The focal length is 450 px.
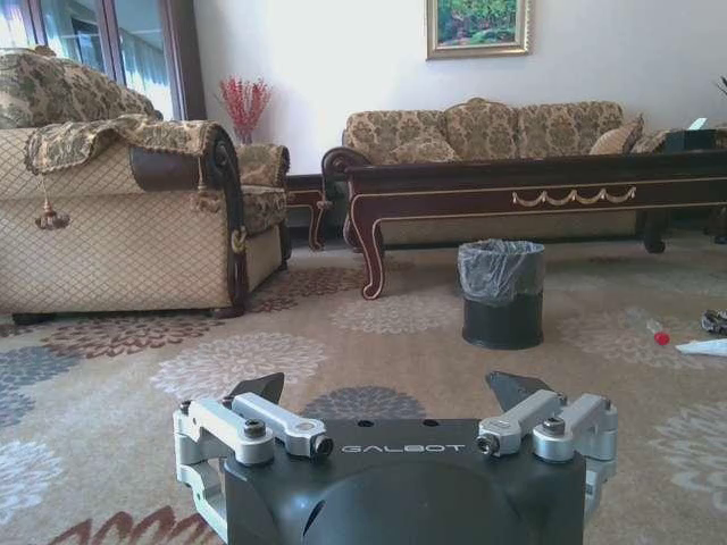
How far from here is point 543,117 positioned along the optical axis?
3.27 meters

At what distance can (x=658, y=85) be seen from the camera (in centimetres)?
347.1

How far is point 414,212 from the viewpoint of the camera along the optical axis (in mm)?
1670

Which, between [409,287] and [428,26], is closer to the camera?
[409,287]

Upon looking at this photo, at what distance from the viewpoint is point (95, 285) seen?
1547 mm

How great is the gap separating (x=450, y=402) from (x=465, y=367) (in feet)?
0.59

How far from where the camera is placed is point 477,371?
107.2 cm

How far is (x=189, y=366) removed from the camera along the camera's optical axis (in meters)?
1.19

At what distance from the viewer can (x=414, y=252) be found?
111.21 inches

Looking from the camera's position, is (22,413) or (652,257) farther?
(652,257)

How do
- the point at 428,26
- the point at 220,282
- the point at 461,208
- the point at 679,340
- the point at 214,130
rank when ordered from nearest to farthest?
the point at 679,340, the point at 214,130, the point at 220,282, the point at 461,208, the point at 428,26

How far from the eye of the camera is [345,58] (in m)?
3.51

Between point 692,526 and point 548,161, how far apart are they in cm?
123.4

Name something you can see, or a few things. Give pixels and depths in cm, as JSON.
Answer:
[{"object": "bin", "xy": [502, 293], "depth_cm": 114.2}, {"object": "table", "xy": [533, 193], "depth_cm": 166.5}, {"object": "red-tipped tube", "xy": [657, 334], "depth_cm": 114.2}]

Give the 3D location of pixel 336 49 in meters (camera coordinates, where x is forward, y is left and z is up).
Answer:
(3.498, 0.226, 1.804)

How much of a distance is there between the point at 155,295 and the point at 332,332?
0.65 m

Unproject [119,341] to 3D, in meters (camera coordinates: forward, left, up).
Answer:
(1.407, 0.776, -0.196)

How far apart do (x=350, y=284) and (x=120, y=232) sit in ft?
3.08
